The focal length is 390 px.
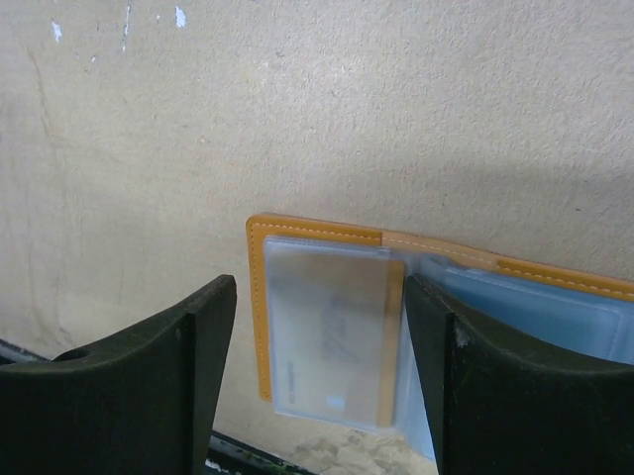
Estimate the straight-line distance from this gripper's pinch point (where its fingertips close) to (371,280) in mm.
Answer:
22

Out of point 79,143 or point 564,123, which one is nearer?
point 564,123

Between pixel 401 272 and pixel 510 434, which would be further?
pixel 401 272

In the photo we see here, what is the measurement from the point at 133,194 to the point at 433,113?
0.489 feet

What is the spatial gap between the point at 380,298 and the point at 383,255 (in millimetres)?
19

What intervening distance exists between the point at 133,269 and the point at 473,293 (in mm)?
178

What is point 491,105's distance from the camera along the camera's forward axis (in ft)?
0.392

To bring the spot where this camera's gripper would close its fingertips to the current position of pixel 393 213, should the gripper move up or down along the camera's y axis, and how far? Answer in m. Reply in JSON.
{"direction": "up", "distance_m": 0.027}

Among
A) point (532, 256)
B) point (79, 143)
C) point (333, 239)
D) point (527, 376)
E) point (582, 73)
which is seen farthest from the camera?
point (79, 143)

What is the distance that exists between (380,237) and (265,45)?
82 millimetres

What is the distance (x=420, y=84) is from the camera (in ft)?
0.411

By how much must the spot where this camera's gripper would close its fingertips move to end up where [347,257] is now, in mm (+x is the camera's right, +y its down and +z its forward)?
(11, -10, 8)

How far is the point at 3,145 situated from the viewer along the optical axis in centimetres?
22.1

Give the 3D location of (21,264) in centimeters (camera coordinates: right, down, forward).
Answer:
(-20.6, 1.5, 26.1)

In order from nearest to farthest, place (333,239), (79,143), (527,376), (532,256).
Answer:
(527,376), (532,256), (333,239), (79,143)

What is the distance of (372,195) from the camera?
146 mm

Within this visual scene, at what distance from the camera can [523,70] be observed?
0.371ft

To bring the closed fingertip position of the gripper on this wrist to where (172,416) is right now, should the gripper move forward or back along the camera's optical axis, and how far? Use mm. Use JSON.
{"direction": "back", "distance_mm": 61}

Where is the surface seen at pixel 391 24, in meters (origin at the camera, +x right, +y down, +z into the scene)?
(0.022, -0.069, 0.122)

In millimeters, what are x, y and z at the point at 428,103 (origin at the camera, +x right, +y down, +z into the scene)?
(34, -46, 126)

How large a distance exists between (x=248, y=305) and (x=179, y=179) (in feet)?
0.223

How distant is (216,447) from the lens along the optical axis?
0.255m

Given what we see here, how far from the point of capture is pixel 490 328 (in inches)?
3.63

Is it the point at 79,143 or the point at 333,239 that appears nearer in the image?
the point at 333,239

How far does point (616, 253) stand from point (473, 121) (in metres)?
0.062

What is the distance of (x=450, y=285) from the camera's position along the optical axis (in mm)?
141

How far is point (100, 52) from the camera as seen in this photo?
0.170 meters
